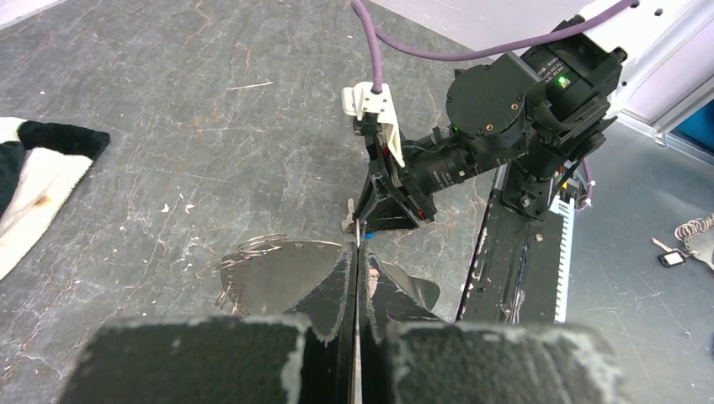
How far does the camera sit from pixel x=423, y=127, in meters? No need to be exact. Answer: Around 0.58 m
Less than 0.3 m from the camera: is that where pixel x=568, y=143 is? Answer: No
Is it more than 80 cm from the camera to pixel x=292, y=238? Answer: No
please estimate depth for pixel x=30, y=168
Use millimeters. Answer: Around 376 mm
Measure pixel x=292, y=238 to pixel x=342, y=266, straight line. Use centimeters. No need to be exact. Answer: Around 32 cm
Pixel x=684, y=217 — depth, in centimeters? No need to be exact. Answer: Around 61 cm
